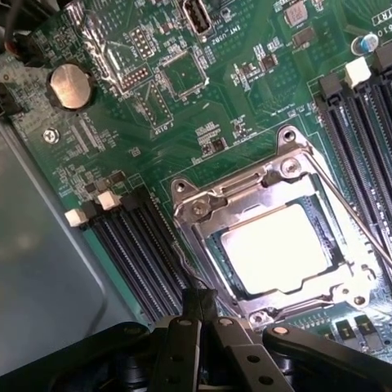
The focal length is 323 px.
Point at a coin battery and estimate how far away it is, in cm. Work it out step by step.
Location: (69, 86)
Endpoints: (60, 65), (84, 106)
Span in pixels = sqrt((84 - 60)^2 + (106 - 65)^2) = 48 px
Real span ≈ 2.1 cm
Depth = focal length * real span / span in pixels = 323 * 2.1 / 48 = 14.1 cm
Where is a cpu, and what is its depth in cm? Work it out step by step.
Location: (284, 250)
Endpoints: (235, 271), (317, 236)
Span in pixels = sqrt((317 - 235)^2 + (271 - 236)^2) = 89 px
Real span ≈ 4.3 cm
Depth = focal length * real span / span in pixels = 323 * 4.3 / 89 = 15.6 cm
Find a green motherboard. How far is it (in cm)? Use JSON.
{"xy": [158, 131], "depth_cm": 15.5}
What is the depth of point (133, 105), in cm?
15.2
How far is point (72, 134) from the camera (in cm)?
16.2
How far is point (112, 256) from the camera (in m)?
0.178
